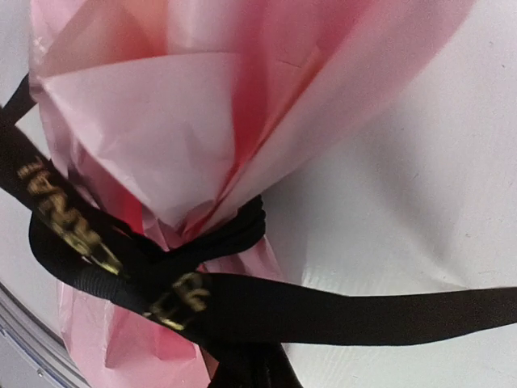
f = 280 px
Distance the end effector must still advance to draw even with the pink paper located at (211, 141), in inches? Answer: 0.4 inches
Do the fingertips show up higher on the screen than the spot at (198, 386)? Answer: yep
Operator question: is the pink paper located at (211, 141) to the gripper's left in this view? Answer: yep
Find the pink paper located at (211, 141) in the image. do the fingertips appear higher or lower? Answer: lower
